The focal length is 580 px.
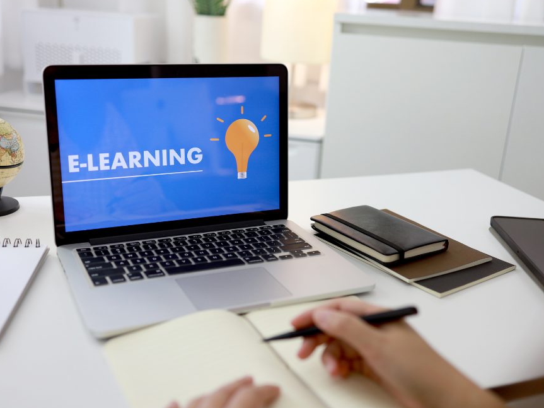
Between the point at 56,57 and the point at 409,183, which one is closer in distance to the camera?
the point at 409,183

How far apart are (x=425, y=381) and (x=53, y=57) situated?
2084 millimetres

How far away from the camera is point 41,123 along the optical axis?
7.02 ft

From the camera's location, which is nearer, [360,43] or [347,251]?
[347,251]

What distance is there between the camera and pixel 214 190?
925 mm

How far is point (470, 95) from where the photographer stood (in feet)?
6.68

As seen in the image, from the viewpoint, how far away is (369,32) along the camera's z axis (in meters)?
2.06

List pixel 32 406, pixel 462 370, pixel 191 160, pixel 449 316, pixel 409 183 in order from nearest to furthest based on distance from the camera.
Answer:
pixel 32 406 → pixel 462 370 → pixel 449 316 → pixel 191 160 → pixel 409 183

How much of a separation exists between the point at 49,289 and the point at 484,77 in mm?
1703

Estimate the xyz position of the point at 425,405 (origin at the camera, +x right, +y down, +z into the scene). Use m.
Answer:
(0.14, 0.18, 0.53)

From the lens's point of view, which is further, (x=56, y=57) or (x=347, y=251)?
(x=56, y=57)

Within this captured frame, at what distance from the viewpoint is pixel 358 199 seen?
1.17m

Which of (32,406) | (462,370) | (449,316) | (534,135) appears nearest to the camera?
(32,406)

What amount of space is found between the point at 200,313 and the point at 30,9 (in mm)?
2002

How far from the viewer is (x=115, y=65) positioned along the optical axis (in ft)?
2.71

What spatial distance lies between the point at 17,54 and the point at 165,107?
184 centimetres

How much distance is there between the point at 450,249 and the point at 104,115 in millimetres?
567

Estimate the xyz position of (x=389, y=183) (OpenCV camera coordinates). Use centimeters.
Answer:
(26, -5, 130)

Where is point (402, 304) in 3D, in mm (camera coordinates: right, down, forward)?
(173, 133, 776)

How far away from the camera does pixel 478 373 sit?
24.8 inches

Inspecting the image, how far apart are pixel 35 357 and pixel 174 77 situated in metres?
0.46

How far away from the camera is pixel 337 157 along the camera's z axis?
218cm

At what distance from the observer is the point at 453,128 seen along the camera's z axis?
2.08 metres
